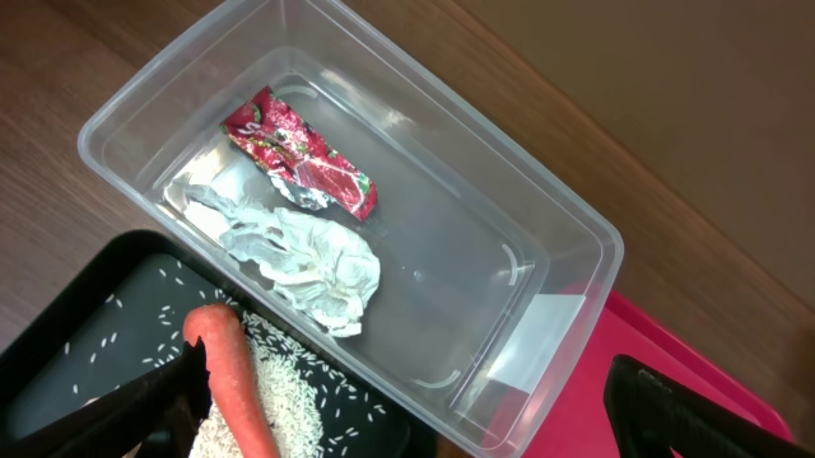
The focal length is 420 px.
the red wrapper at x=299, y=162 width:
48 millimeters
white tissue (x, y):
x=303, y=258
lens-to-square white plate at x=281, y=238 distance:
square white plate not visible
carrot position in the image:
x=236, y=381
